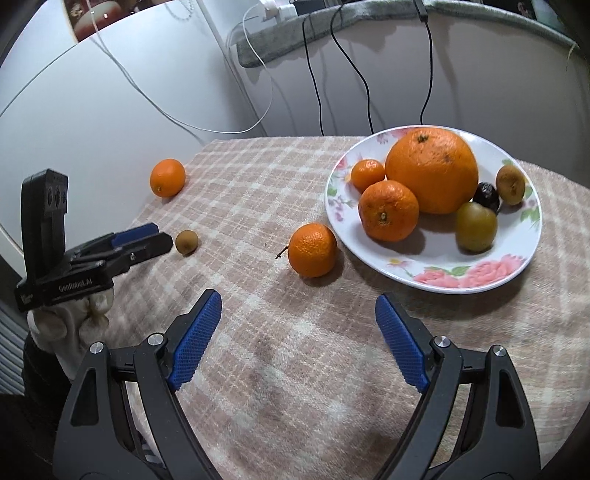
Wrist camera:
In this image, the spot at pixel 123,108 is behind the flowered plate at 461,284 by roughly 19.2 cm.
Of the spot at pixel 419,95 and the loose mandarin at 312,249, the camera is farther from the spot at pixel 419,95.
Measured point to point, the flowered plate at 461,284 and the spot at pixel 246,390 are 14.4 cm apart.
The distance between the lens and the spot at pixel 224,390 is 12.4 cm.
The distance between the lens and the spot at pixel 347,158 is 19.1 cm.
